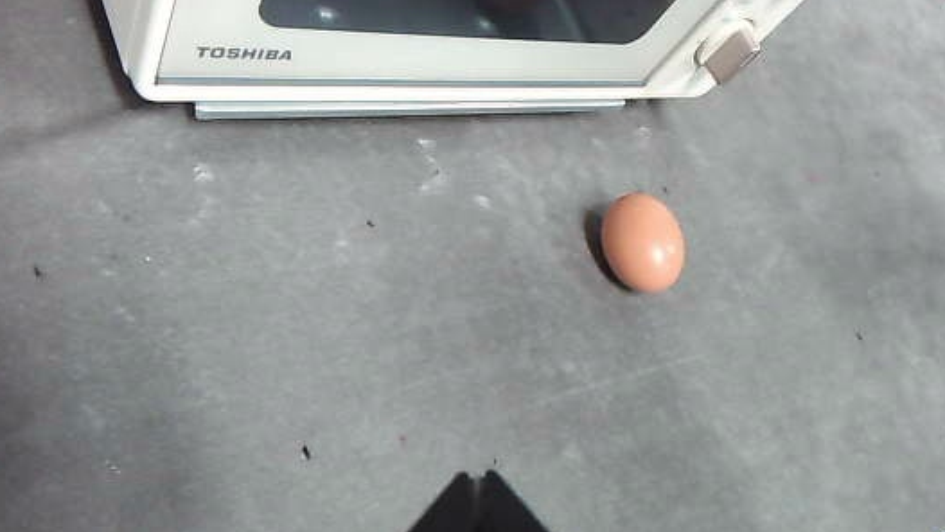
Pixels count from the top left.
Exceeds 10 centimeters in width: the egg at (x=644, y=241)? No
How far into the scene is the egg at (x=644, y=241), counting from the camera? 45 centimeters
